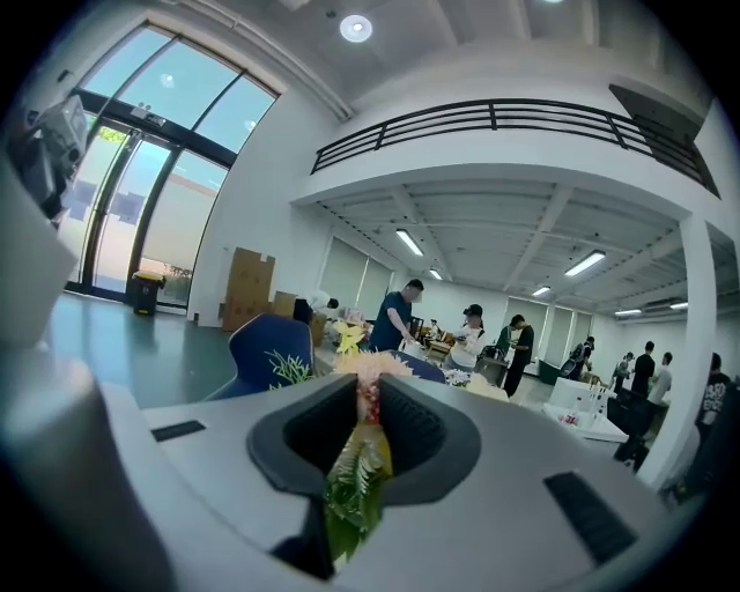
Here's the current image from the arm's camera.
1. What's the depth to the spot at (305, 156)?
2.92 meters
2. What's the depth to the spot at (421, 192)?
2.29 meters
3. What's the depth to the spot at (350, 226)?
4.39 meters
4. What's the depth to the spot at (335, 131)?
3.17 meters
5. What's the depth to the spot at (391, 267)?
5.87 meters
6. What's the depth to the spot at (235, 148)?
2.10 meters
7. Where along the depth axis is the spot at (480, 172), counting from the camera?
1.28 meters
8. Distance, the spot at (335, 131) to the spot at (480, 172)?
3.66 meters
